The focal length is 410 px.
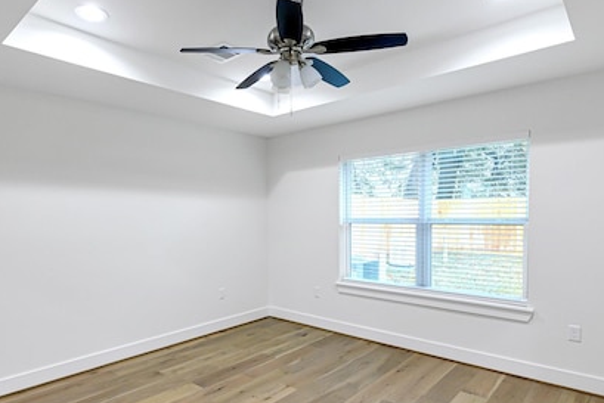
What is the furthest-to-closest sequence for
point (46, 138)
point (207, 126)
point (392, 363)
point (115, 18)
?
1. point (207, 126)
2. point (392, 363)
3. point (46, 138)
4. point (115, 18)

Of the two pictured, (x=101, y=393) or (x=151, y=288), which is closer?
(x=101, y=393)

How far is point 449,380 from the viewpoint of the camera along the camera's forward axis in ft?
11.7

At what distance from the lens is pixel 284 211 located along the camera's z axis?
5273mm

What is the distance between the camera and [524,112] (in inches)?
146

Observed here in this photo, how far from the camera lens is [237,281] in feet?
16.3

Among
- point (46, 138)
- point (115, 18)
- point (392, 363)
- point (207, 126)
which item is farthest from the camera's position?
point (207, 126)

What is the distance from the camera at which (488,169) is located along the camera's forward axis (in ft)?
12.9

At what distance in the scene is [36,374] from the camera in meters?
3.08

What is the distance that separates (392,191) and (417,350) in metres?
1.64

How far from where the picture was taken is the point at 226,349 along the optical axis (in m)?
4.11

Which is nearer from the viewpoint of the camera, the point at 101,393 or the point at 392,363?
the point at 101,393

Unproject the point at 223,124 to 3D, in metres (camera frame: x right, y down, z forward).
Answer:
(-0.93, -0.88, 4.60)

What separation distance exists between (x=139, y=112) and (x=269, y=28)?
175 centimetres

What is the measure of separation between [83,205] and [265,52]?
226 centimetres

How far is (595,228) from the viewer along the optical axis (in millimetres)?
3401

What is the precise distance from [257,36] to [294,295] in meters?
3.26

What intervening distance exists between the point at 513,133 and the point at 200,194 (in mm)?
3119

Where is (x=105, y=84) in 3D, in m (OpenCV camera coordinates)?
(-1.60, -0.95, 3.12)

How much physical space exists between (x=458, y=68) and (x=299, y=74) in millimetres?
1223

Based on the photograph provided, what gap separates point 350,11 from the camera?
2.74 m

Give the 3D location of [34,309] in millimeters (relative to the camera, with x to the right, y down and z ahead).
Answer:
(-2213, 892, 3096)

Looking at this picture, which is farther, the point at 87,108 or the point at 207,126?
the point at 207,126
